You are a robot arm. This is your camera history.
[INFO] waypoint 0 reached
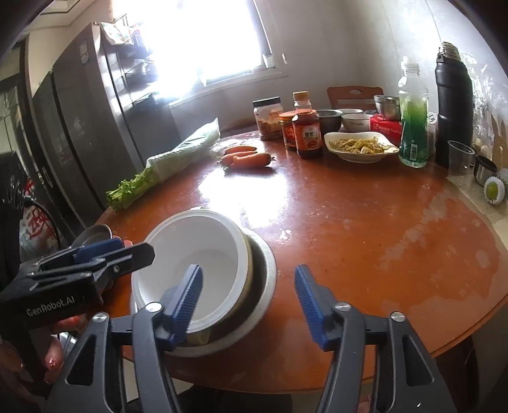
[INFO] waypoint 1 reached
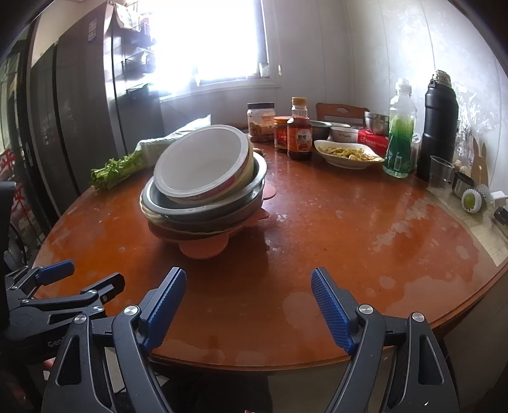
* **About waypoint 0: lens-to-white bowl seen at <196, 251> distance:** 18.9 centimeters
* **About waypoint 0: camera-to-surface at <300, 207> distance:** 28.3 centimeters
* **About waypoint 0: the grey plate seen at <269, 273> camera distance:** 14.3 centimeters
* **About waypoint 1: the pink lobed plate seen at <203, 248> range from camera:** 17.5 centimeters
